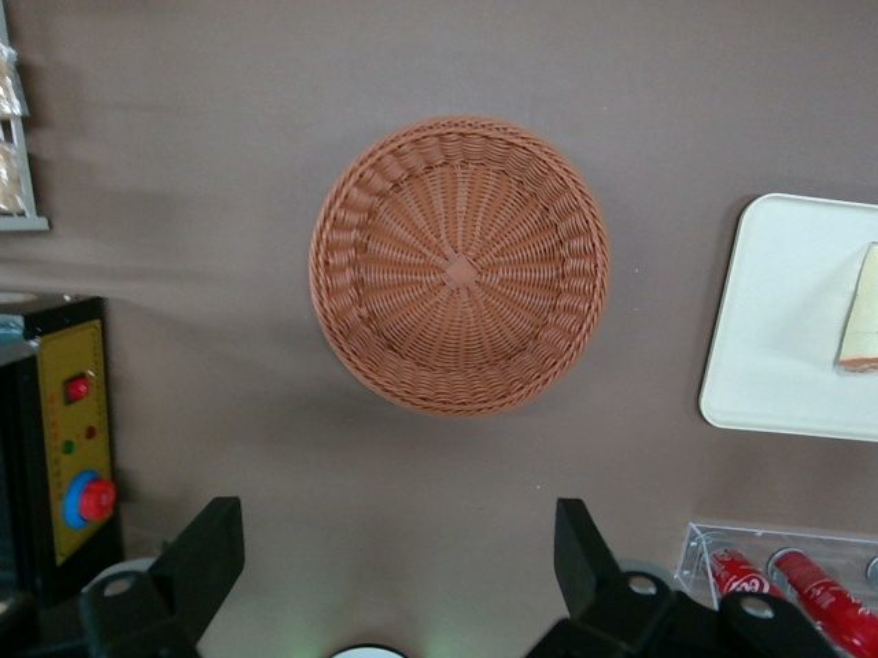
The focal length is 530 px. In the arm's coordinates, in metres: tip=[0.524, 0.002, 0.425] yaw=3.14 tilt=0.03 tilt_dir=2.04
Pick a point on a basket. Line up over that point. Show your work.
Basket: pixel (461, 250)
Going straight down, the gripper lands at: (423, 309)
Error right in the image ≈ 0.042 m
Error up in the image ≈ 0.063 m
Image right, in the arm's axes = (cos(yaw), sin(yaw)) = (cos(3.14), sin(3.14)) = (-1.000, 0.002)
Image up, in the arm's axes = (-sin(yaw), cos(yaw)) = (-0.002, -1.000)
Move = error right × image right + error up × image up = 0.042 × (-1.000, 0.002) + 0.063 × (-0.002, -1.000) = (-0.042, -0.063) m
Goal = tip + move = (0.524, 0.002) + (-0.042, -0.063) = (0.482, -0.061) m
Distance to move = √((-0.042)² + (-0.063)²) = 0.076 m
Lined up before moving (within 0.02 m)? 0.076 ≥ 0.02, so no
